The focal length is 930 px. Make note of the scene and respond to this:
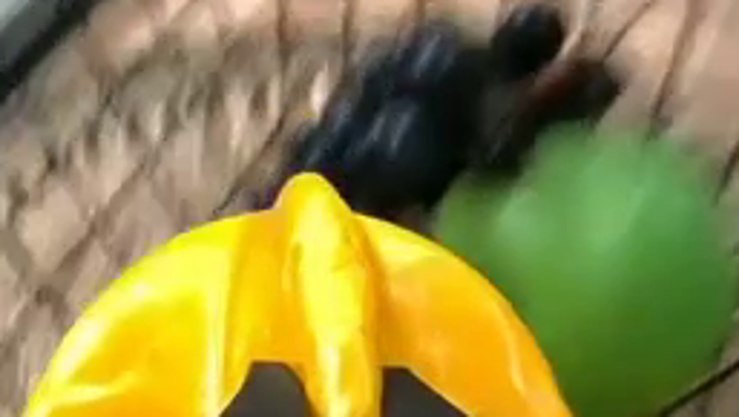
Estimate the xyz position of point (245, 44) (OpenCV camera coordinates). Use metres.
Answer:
(-0.053, -0.068, 0.391)

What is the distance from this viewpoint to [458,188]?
258 mm

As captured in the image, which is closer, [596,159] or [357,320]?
[357,320]

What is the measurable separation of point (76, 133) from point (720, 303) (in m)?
0.244

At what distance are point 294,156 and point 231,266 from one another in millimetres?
198

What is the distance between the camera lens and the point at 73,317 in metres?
0.312

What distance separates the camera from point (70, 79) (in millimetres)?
385

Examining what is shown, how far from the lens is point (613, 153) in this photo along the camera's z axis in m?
0.246

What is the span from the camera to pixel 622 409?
0.801 feet

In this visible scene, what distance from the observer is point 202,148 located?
1.173ft

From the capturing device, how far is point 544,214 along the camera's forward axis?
24.2 centimetres

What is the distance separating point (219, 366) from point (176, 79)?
0.287 m

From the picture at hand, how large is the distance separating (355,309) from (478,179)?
0.509 ft

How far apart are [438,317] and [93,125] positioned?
0.283 meters

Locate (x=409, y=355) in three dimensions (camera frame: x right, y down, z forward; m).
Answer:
(0.004, 0.017, 0.110)

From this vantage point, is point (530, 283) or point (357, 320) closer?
point (357, 320)

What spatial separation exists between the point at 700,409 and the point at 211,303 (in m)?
0.220

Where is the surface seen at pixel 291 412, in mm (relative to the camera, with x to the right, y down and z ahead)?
(-8, 19, 88)

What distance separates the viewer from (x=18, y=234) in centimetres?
33.6

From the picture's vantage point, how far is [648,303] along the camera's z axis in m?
0.235
